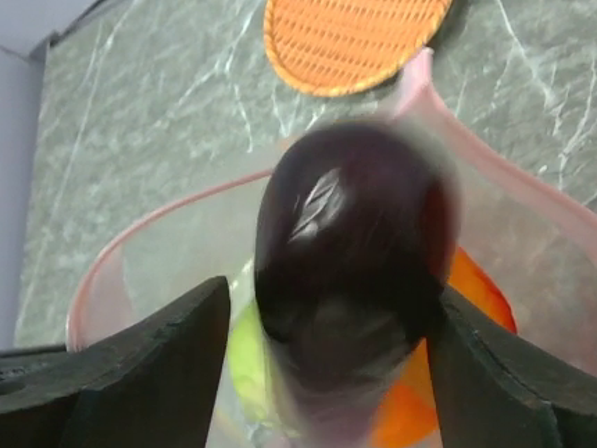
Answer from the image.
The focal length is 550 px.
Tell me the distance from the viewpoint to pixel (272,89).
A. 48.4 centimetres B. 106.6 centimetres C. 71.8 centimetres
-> A.
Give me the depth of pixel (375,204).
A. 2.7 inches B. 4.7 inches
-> B.
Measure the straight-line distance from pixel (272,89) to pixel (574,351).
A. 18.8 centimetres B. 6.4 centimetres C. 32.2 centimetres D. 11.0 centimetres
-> C.
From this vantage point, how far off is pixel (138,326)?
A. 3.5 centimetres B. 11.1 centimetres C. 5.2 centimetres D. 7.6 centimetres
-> B.
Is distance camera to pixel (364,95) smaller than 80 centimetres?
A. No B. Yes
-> B.
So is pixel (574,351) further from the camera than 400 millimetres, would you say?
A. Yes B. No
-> B.
